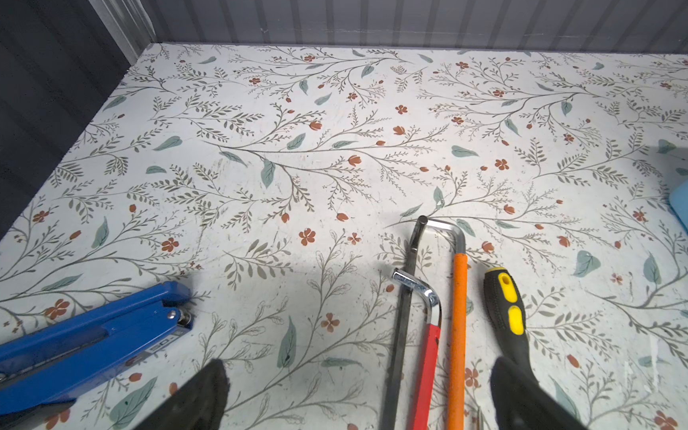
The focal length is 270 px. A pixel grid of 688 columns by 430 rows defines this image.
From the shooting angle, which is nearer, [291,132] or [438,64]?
[291,132]

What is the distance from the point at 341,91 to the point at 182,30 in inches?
12.75

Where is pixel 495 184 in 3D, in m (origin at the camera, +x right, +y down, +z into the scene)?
(0.169, -0.031, 0.290)

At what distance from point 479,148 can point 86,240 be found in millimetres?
424

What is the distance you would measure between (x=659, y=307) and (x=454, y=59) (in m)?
0.38

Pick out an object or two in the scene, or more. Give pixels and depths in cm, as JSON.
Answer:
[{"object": "orange hex key", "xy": [457, 312], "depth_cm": 21.2}]

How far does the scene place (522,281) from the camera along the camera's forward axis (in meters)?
0.23

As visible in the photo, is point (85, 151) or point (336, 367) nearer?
point (336, 367)

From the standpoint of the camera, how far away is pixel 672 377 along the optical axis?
0.19 m

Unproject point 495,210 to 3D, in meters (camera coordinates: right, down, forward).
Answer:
(0.160, -0.004, 0.272)

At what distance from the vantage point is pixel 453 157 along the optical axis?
31.3 centimetres

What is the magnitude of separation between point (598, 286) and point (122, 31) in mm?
716

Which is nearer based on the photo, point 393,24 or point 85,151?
point 85,151

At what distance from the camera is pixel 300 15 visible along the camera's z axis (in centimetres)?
45.8

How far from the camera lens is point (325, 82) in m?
0.39

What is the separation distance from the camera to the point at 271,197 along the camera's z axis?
289 mm

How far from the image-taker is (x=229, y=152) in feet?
1.06

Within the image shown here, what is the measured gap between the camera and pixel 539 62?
0.41 meters
